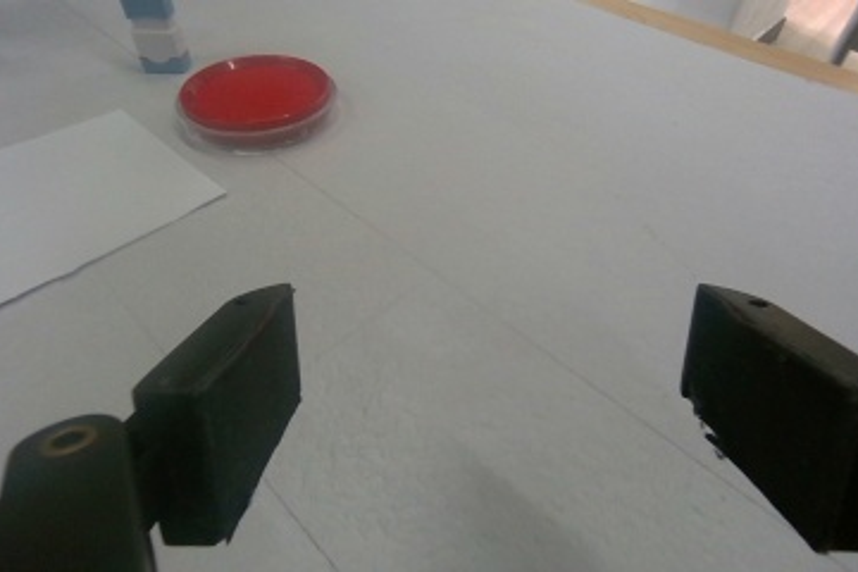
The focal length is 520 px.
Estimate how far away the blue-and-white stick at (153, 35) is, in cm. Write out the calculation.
Physical size ~ 2.7 cm
Endpoints: (133, 42), (178, 27)
Size in pixels = sqrt((178 - 133)**2 + (42 - 27)**2) = 47 px
Distance from the camera = focal length * physical size / size in pixels = 520 * 2.7 / 47 = 29.9 cm
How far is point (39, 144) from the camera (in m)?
0.25
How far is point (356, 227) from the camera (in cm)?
21.8
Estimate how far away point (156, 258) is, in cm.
20.1
